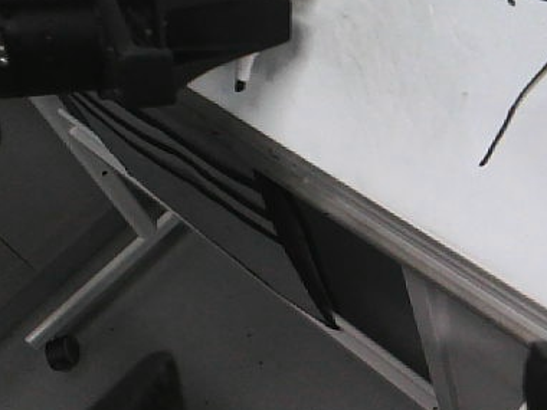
[INFO] depth of pixel (x=523, y=121) (centimeters): 28.3
[INFO] range delta pixel (x=435, y=233) minus pixel (x=520, y=29) (centimeters): 4.7
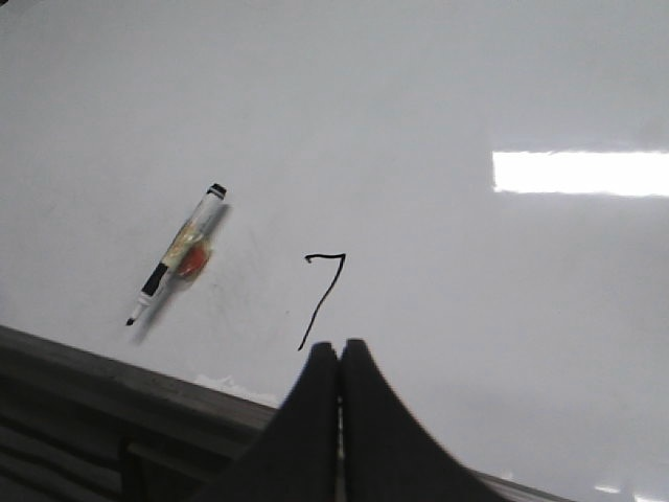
[INFO] depth of pixel (x=408, y=309) (centimeters): 36.2
[INFO] range delta pixel (x=144, y=78) minus pixel (x=303, y=231) (centimeters): 15.4
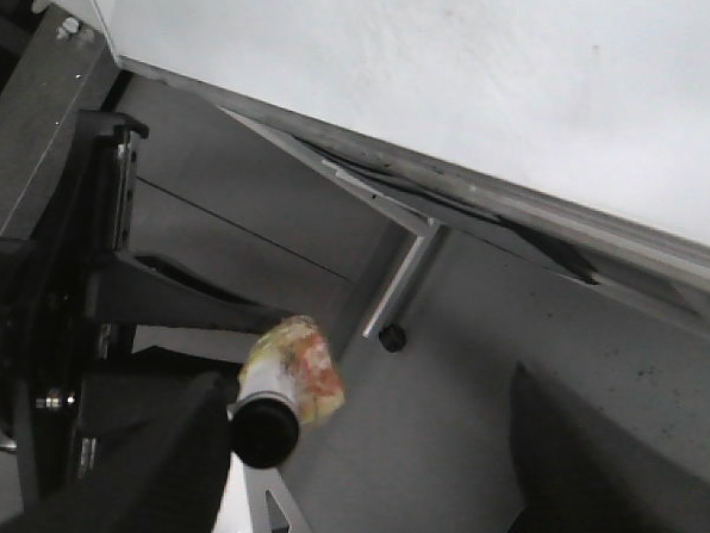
[INFO] depth of pixel (x=409, y=509) (centimeters): 127.3
[INFO] range delta pixel (x=617, y=173) minus pixel (x=629, y=448) (centimeters): 14.5
